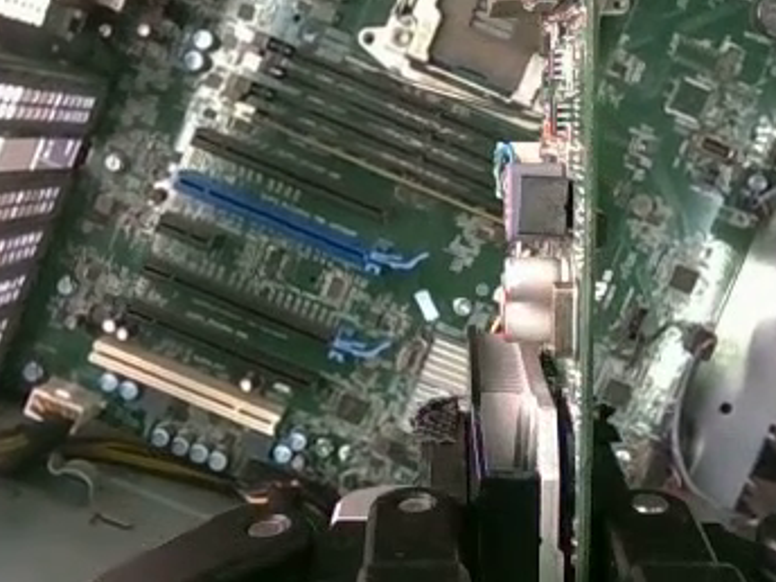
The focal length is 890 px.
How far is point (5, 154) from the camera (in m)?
0.319
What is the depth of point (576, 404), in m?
0.122
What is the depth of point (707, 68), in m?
0.390
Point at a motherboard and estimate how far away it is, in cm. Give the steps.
Pixel: (274, 271)
Endpoints: (88, 21), (735, 275)
Span in pixels = sqrt((735 - 88)^2 + (275 - 21)^2) = 695 px
Physical span: about 30.1 cm
Depth = focal length * physical span / span in pixels = 890 * 30.1 / 695 = 38.5 cm
